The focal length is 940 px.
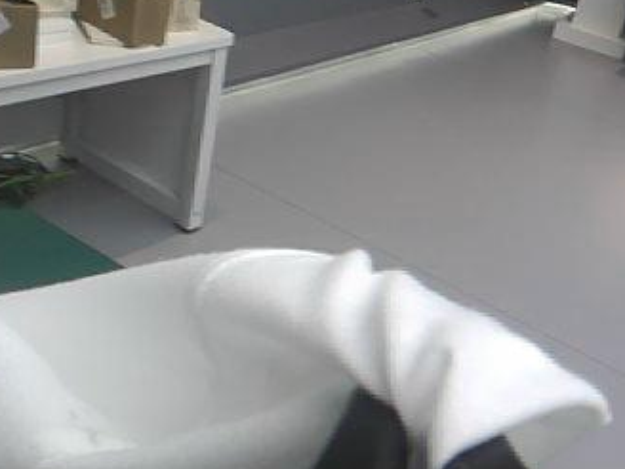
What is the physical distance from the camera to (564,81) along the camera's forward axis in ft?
16.872

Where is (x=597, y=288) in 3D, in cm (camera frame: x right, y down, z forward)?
(92.5, 17.8, 300.1)

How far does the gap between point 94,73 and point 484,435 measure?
2.377 meters

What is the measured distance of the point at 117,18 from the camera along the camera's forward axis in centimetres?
247.5

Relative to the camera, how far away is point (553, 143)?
417.4 centimetres

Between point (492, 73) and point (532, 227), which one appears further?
point (492, 73)

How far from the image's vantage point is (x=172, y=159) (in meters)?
2.818

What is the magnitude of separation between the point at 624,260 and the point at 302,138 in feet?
4.254

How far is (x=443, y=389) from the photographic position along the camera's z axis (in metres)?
0.108

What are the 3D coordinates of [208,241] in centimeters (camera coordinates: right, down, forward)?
(-30.2, 1.9, 279.8)

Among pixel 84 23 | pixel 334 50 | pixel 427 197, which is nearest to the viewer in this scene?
pixel 84 23

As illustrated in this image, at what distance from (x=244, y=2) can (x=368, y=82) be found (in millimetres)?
675

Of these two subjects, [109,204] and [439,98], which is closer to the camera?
[109,204]

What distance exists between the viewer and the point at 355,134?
3789mm

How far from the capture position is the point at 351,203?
3.230 m

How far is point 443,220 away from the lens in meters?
3.253

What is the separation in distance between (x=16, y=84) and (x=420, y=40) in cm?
340.1
